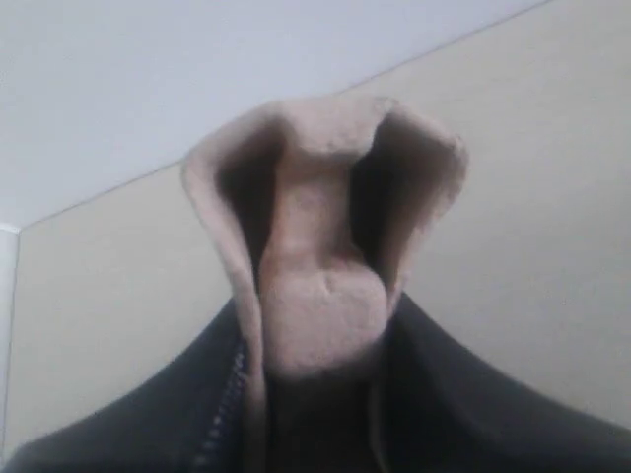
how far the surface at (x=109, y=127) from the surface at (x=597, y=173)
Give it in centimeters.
43.9 centimeters
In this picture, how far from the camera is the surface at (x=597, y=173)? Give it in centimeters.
36.6 centimeters
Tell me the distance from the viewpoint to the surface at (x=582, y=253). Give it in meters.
0.355 meters
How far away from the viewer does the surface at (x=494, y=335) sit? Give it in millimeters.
365 millimeters
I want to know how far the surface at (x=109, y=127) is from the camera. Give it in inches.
19.4 inches
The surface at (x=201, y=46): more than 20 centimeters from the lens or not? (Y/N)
Y
